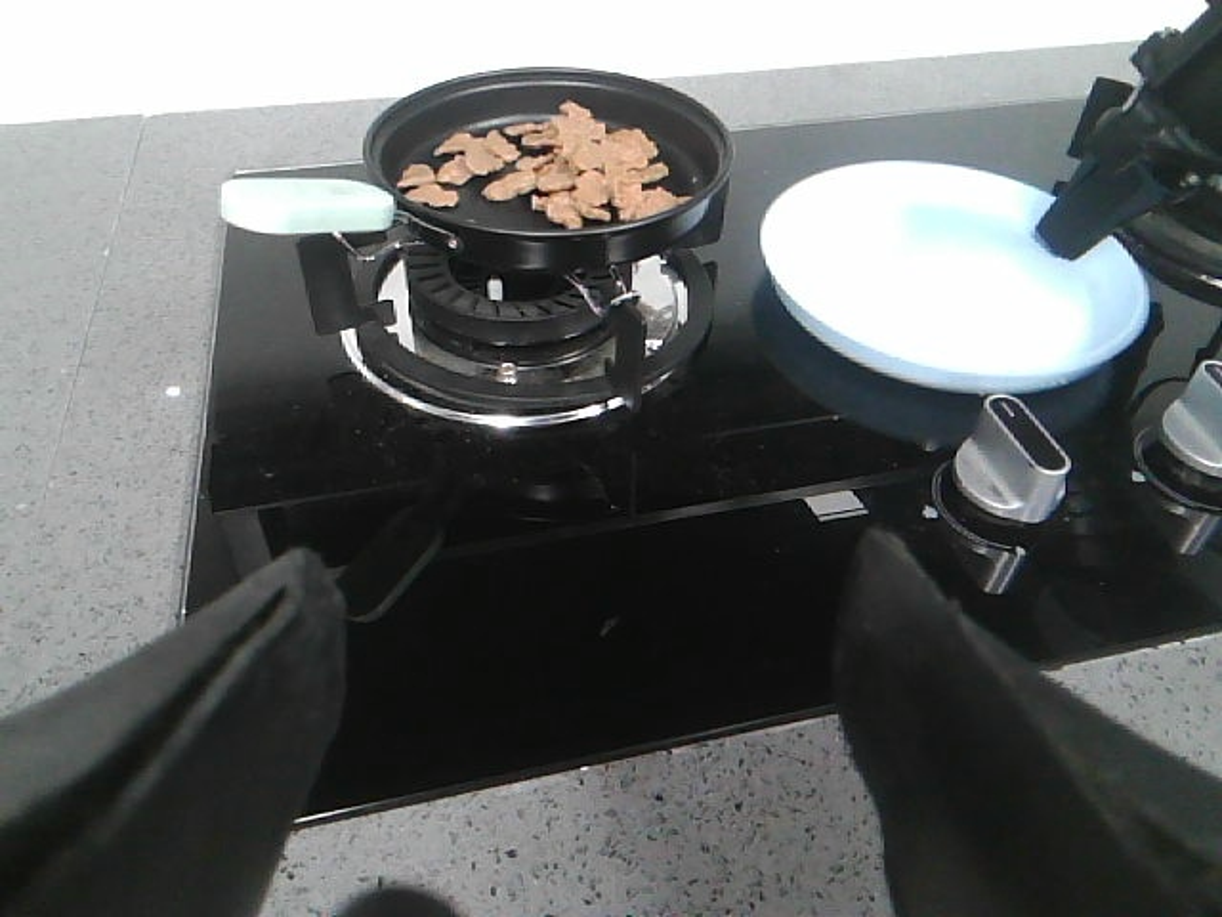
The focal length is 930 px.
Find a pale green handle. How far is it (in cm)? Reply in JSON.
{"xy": [260, 205], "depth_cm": 31.3}
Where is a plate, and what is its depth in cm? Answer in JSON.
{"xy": [913, 266], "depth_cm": 50.4}
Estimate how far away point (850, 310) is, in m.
0.47
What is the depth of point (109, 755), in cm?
6.7
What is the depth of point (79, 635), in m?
0.33
